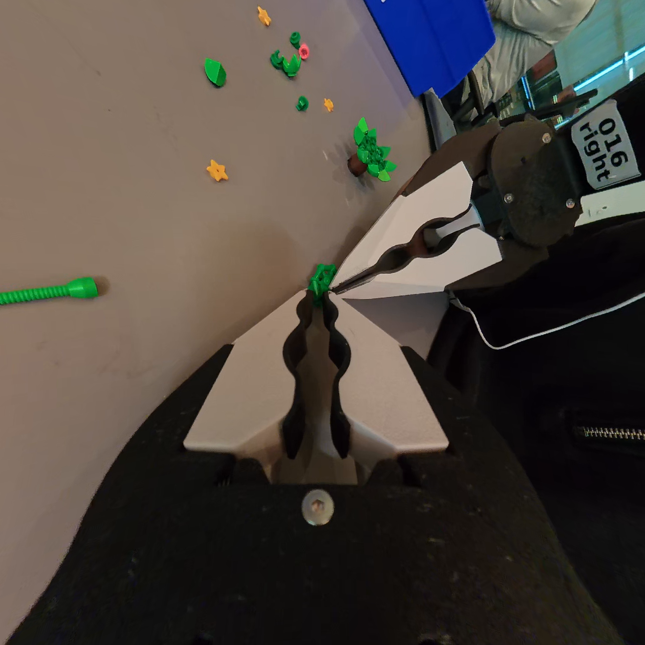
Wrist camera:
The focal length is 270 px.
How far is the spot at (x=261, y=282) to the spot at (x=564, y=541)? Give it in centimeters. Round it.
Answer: Roughly 24 cm
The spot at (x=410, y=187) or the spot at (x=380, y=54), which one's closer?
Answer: The spot at (x=410, y=187)
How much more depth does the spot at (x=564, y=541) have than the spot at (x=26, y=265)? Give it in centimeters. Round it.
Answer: Roughly 8 cm
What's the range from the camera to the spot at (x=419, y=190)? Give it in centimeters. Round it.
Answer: Roughly 15 cm
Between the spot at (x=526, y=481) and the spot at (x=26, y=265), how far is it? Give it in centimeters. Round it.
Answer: Roughly 14 cm
